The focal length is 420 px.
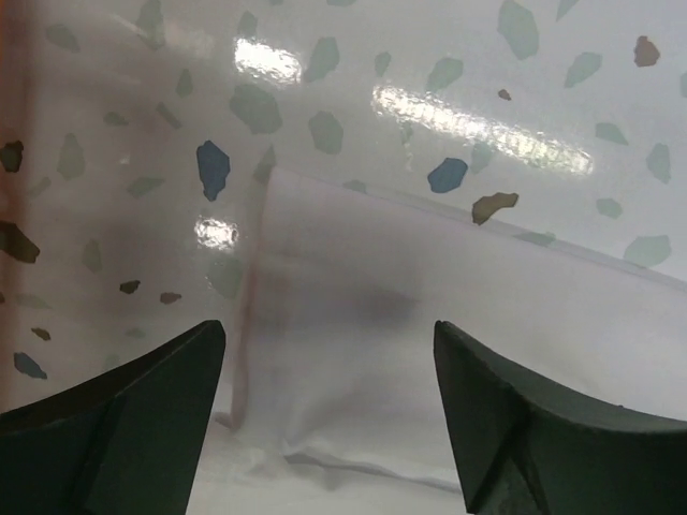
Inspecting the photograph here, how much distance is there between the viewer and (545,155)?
15.8 centimetres

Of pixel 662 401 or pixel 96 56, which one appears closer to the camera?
pixel 96 56

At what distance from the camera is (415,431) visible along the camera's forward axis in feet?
0.634

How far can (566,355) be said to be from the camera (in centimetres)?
18.4

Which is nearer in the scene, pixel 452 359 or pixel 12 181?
pixel 452 359

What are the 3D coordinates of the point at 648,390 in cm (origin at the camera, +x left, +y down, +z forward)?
(-13.7, 5.9, 19.1)

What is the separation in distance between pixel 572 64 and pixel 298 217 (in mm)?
115

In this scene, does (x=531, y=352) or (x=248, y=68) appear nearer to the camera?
(x=248, y=68)

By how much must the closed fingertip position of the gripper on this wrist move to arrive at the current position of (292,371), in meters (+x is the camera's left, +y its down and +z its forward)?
(0.017, 0.024, 0.034)

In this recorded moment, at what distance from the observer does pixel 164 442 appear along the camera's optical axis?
0.326 ft

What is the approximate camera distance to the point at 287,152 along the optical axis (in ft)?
0.511

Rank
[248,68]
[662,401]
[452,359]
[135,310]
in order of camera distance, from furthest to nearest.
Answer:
1. [662,401]
2. [135,310]
3. [248,68]
4. [452,359]

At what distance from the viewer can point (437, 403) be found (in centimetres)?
18.9

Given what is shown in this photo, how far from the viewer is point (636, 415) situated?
72 mm

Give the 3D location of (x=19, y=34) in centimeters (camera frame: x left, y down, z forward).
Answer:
(11.3, -7.7, 14.2)

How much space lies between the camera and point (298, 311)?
0.174 metres

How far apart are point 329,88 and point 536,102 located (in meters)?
0.076

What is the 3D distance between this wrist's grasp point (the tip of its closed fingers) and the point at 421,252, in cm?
5.0

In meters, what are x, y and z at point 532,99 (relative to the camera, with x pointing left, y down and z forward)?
(-0.067, -0.059, 0.152)

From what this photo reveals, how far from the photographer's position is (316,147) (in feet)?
0.510

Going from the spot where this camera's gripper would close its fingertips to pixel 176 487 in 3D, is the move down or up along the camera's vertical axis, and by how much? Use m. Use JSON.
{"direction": "down", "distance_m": 0.034}

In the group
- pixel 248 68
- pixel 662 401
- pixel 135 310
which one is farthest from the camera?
pixel 662 401

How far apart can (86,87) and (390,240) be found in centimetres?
12.4

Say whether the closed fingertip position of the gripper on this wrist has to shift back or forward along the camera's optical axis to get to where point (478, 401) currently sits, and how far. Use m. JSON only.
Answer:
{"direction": "back", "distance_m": 0.048}

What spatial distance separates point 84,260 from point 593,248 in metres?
0.206

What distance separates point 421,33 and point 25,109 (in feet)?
0.472

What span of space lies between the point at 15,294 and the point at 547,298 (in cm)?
22.0
